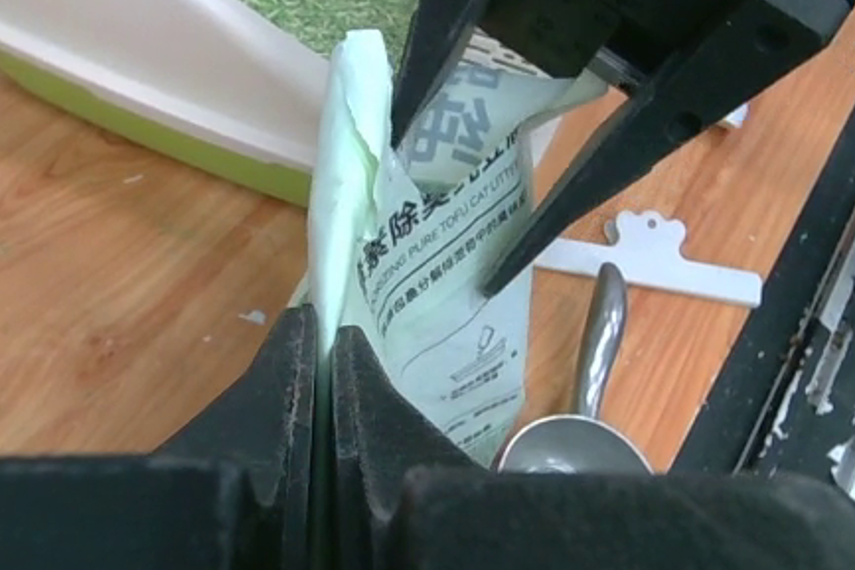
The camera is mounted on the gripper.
Would cropping away the left half of this picture keep the long white clip in view?
=> Yes.
A crop window starts centred on the image; to bring it closer to the litter box at 99,22, should it slide right or left?
=> Left.
If the camera pans left, does the long white clip leave the frame later or earlier than whatever is at the centre right now?
=> Earlier.
